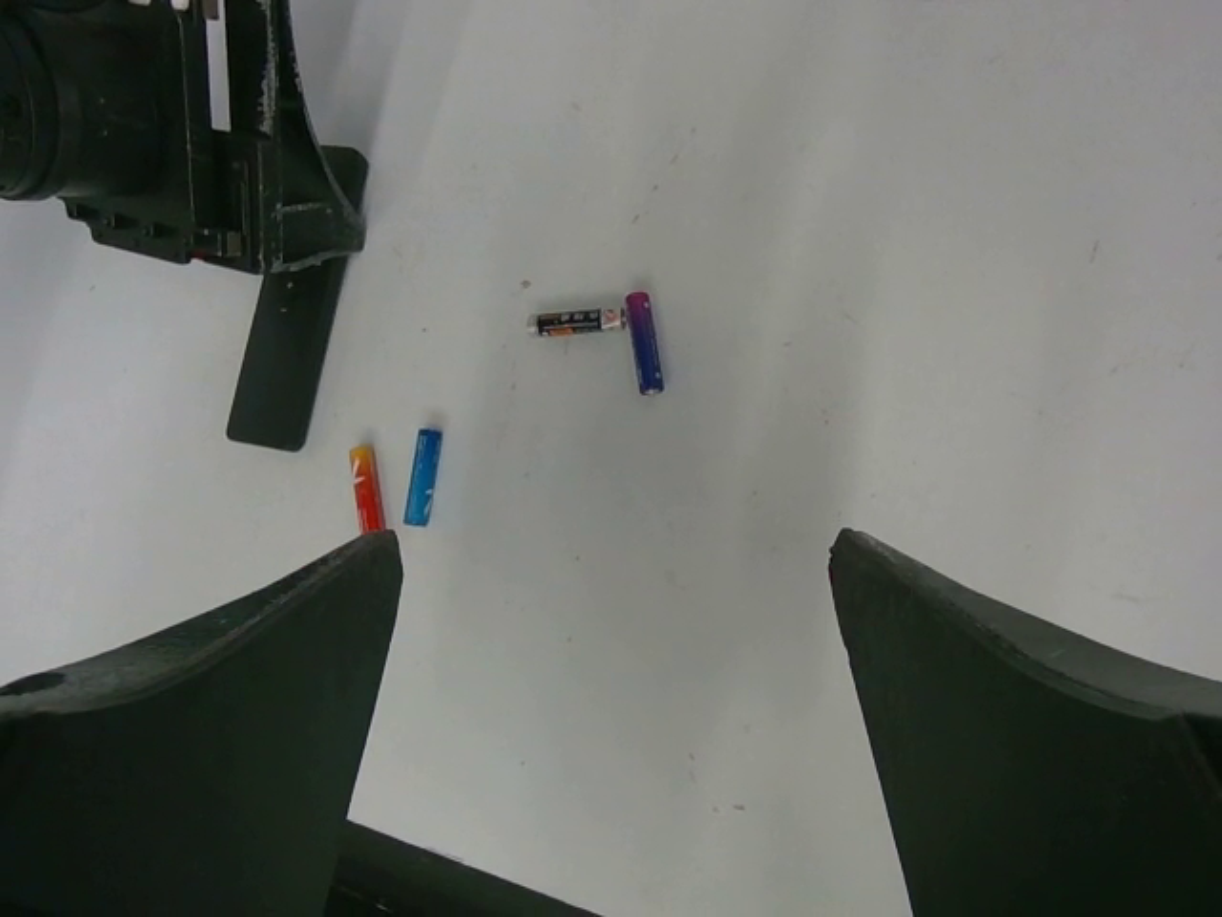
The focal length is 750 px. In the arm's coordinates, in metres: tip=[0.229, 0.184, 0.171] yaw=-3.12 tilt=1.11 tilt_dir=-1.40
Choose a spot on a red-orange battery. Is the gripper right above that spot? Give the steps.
Red-orange battery: at (363, 459)
Going straight down, the gripper lands at: (731, 580)
Error right in the image ≈ -0.162 m
Error up in the image ≈ 0.057 m
Image right, in the arm's axes = (cos(yaw), sin(yaw)) = (cos(-3.12), sin(-3.12)) = (-1.000, -0.022)
Image up, in the arm's axes = (-sin(yaw), cos(yaw)) = (0.022, -1.000)
Move = error right × image right + error up × image up = -0.162 × (-1.000, -0.022) + 0.057 × (0.022, -1.000) = (0.163, -0.053) m
Goal = tip + move = (0.229, 0.184) + (0.163, -0.053) = (0.392, 0.131) m
Distance to move = √(0.163² + (-0.053)²) = 0.171 m
Lined up (within 0.02 m)? 0.171 ≥ 0.02, so no
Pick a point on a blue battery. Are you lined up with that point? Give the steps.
Blue battery: at (426, 463)
Going straight down, the gripper lands at: (731, 580)
Error right in the image ≈ -0.130 m
Error up in the image ≈ 0.053 m
Image right, in the arm's axes = (cos(yaw), sin(yaw)) = (cos(-3.12), sin(-3.12)) = (-1.000, -0.022)
Image up, in the arm's axes = (-sin(yaw), cos(yaw)) = (0.022, -1.000)
Move = error right × image right + error up × image up = -0.130 × (-1.000, -0.022) + 0.053 × (0.022, -1.000) = (0.131, -0.050) m
Goal = tip + move = (0.229, 0.184) + (0.131, -0.050) = (0.360, 0.134) m
Distance to move = √(0.131² + (-0.050)²) = 0.140 m
Lined up (within 0.02 m)? 0.140 ≥ 0.02, so no
